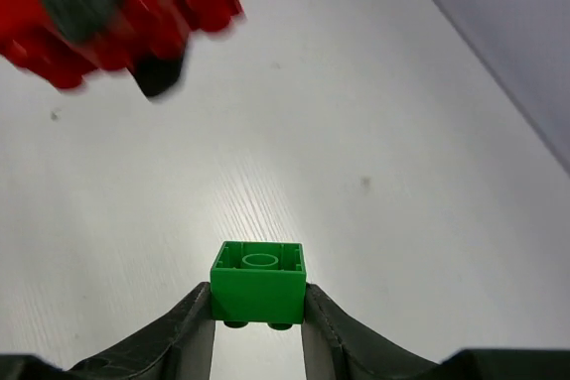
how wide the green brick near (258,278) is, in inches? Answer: about 1.2 inches
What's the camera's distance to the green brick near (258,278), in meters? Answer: about 0.130 meters
